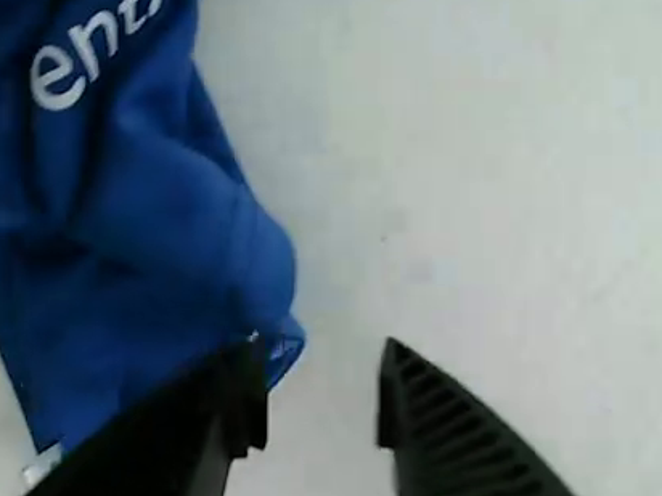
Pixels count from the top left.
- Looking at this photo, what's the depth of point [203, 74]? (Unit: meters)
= 0.184
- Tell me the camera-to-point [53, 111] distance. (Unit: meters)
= 0.145
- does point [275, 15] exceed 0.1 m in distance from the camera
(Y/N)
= Y
